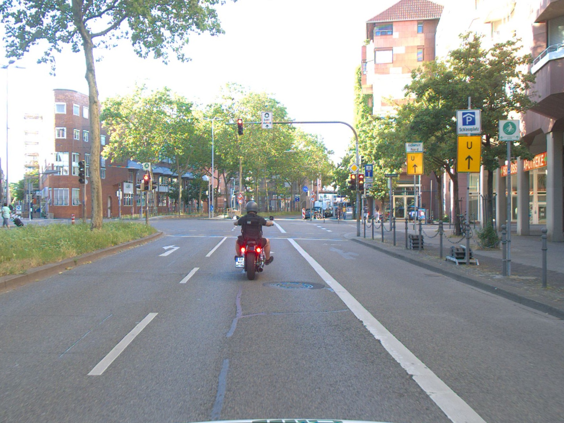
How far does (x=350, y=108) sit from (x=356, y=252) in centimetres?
5689

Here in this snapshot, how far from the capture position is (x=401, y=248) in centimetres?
1980

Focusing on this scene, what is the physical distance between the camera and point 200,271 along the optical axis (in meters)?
13.2

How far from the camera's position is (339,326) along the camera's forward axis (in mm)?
7385

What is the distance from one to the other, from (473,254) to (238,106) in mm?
56900

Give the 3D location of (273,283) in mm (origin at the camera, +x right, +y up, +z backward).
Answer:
(-184, -1387, -11446)

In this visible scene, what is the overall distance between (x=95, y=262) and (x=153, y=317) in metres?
7.89

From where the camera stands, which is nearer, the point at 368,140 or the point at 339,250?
the point at 339,250

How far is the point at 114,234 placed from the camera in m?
20.1

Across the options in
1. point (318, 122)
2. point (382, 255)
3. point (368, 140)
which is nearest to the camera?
point (382, 255)

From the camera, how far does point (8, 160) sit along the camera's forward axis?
121 ft

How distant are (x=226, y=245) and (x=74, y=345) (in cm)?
1550

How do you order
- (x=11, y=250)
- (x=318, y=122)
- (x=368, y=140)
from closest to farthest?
(x=11, y=250)
(x=318, y=122)
(x=368, y=140)

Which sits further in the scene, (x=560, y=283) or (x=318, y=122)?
(x=318, y=122)

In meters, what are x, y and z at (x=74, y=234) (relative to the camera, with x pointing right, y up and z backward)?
(-6.84, -0.74, -18.62)

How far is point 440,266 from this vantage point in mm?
14323

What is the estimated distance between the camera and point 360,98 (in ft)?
240

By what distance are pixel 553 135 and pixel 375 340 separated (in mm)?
19159

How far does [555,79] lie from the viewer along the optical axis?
759 inches

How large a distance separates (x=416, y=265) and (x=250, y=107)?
54862 mm

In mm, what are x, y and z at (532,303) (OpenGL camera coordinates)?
(4124, -1438, -9484)

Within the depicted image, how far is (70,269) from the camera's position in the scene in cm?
1338

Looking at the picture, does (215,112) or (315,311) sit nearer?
(315,311)
